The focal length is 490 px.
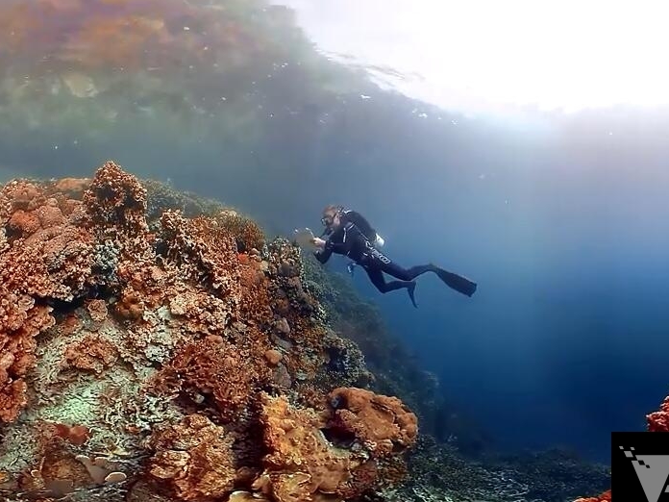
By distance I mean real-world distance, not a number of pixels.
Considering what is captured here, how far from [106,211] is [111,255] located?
696 mm

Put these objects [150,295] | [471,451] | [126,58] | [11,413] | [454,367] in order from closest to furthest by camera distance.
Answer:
[11,413] → [150,295] → [471,451] → [126,58] → [454,367]

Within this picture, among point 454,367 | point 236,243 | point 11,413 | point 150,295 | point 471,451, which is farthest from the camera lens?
point 454,367

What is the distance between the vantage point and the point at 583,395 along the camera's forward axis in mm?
31495

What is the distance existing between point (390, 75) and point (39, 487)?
1636 cm

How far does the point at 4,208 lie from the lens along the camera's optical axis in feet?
22.2

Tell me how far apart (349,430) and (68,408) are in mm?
3384

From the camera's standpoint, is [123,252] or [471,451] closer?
[123,252]

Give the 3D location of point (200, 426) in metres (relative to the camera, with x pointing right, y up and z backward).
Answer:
(-1.54, -2.02, -5.65)

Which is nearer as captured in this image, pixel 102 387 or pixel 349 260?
pixel 102 387

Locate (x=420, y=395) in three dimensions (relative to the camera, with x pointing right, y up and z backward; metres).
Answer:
(2.41, -4.05, -13.67)

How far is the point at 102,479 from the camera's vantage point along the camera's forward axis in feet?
18.0

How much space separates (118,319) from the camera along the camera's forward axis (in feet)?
19.8

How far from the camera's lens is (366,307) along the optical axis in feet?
52.5

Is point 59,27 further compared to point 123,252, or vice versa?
point 59,27

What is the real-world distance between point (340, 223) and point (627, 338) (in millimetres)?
55194

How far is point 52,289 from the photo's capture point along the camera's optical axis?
18.6 ft

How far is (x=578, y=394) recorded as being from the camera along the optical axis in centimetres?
3173

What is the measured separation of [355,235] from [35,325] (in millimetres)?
6392

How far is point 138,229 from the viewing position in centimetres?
658

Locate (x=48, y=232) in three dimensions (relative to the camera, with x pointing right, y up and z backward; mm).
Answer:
(-3707, 242, -6391)

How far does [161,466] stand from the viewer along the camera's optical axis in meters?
5.40

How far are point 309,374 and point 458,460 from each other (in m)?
3.37
